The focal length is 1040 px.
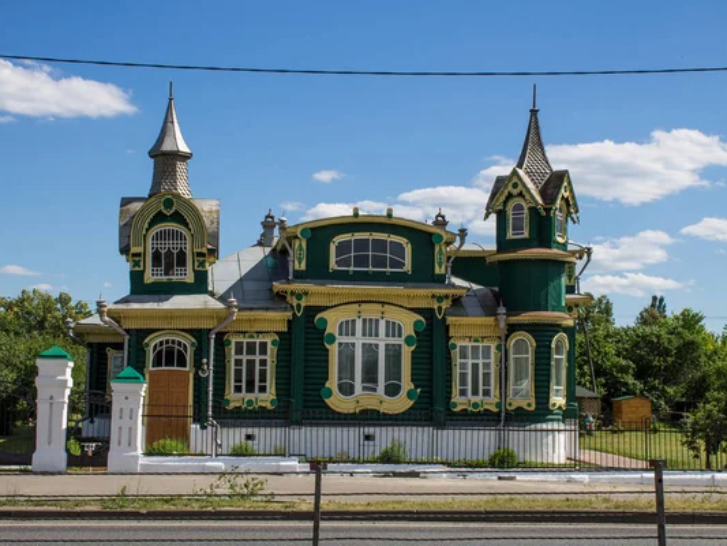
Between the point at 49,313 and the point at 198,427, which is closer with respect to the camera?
the point at 198,427

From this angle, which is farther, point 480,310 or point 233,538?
point 480,310

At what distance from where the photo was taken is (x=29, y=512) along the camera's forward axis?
49.3ft

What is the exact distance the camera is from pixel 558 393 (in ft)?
92.6

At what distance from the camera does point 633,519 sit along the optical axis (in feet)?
51.9

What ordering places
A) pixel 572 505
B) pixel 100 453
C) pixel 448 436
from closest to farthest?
pixel 572 505
pixel 100 453
pixel 448 436

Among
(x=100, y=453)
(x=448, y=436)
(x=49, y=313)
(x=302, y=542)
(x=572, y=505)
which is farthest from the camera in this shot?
(x=49, y=313)

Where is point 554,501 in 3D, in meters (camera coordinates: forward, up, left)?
(17.39, -3.81, -3.19)

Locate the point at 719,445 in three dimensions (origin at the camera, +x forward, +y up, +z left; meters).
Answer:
(24.85, -4.11, -8.47)

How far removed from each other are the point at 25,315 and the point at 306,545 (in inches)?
2549

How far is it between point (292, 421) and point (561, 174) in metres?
9.91

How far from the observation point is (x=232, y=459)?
903 inches

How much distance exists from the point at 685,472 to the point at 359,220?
1034 centimetres

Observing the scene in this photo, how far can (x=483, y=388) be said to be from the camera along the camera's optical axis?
91.9 feet

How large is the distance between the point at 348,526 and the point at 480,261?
18.4m

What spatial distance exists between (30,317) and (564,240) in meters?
53.4

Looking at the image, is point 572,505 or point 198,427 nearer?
point 572,505

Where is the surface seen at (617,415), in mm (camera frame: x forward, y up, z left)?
(52055, -7117, -12664)

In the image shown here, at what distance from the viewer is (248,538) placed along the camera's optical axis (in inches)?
526

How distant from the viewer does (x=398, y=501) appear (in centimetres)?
1713

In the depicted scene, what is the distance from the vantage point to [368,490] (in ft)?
62.0

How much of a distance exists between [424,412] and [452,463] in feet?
9.40

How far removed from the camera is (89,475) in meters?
20.4
